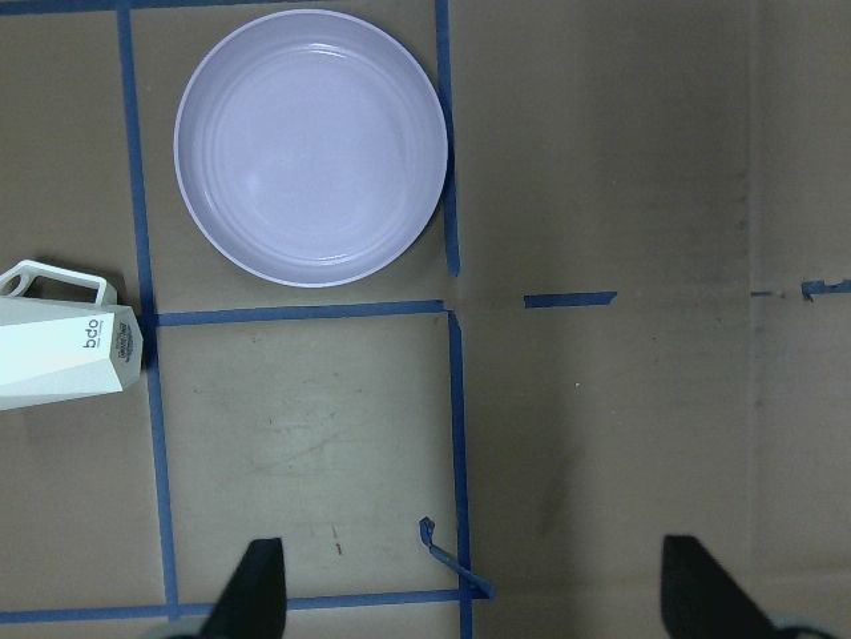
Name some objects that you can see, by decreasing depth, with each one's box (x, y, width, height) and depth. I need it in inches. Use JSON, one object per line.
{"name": "white plate", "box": [174, 9, 274, 279], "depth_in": 18.5}
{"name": "white mug", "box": [0, 260, 142, 150], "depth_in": 16.5}

